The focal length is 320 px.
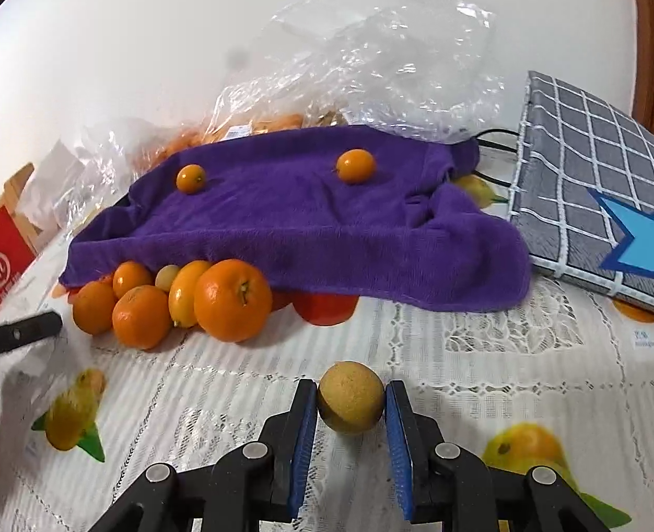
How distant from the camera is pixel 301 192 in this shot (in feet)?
0.92

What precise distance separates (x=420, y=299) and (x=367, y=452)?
3.28 inches

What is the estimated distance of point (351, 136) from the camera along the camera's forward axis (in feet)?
1.05

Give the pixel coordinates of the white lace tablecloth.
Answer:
[502,349]

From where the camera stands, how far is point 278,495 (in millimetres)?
58

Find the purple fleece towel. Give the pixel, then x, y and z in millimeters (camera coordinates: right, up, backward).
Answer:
(303, 229), at (-12, 19, -171)

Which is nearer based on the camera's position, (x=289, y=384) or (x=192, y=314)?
(x=289, y=384)

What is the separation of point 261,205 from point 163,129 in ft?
1.13

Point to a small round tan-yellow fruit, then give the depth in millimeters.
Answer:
(351, 397), 102 millimeters

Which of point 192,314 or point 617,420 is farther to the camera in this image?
point 192,314

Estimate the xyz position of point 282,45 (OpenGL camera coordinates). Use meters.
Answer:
(-0.070, 0.326, -0.391)

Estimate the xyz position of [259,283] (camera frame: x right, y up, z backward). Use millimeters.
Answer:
(-34, -8, -162)

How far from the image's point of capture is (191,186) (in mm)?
324

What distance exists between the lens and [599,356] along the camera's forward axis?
11.6 centimetres

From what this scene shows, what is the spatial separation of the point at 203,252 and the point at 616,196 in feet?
1.07

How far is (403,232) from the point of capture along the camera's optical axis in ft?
0.51

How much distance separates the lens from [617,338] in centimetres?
11.9

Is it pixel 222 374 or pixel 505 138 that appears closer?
pixel 222 374

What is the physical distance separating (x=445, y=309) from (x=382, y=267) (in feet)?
0.13

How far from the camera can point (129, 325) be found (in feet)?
0.52
